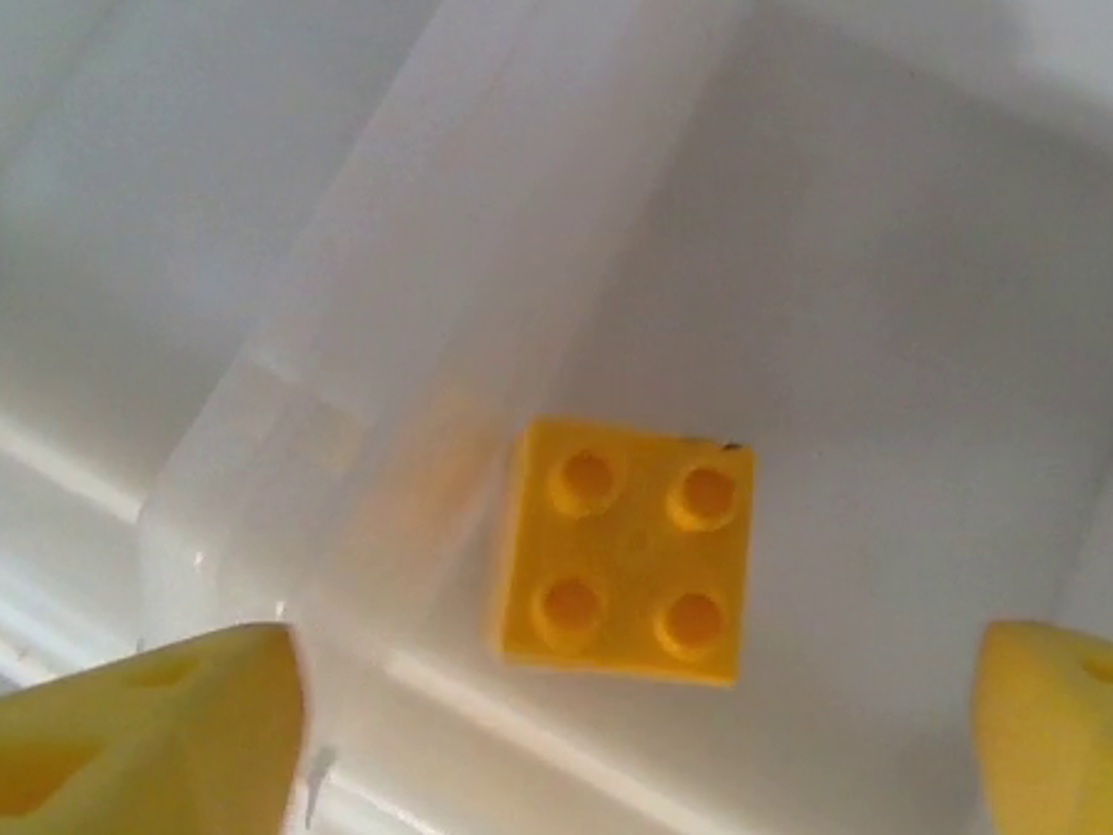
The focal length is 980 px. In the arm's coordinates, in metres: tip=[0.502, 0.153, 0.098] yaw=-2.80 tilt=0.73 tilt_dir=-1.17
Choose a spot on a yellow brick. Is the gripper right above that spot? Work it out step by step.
Yellow brick: pixel (627, 550)
Where the gripper would land: (654, 645)
Error right in the picture ~ -0.004 m
Error up in the picture ~ 0.013 m
Picture right, in the arm's axes = (cos(yaw), sin(yaw)) = (cos(-2.80), sin(-2.80)) = (-0.942, -0.335)
Picture up, in the arm's axes = (-sin(yaw), cos(yaw)) = (0.335, -0.942)
Move = error right * picture right + error up * picture up = -0.004 * (-0.942, -0.335) + 0.013 * (0.335, -0.942) = (0.008, -0.011) m
New position = tip + move = (0.502, 0.153) + (0.008, -0.011) = (0.510, 0.142) m
Distance to move = sqrt(0.008**2 + (-0.011)**2) = 0.014 m
Lined up (within 0.02 m)? 0.014 < 0.02, so yes
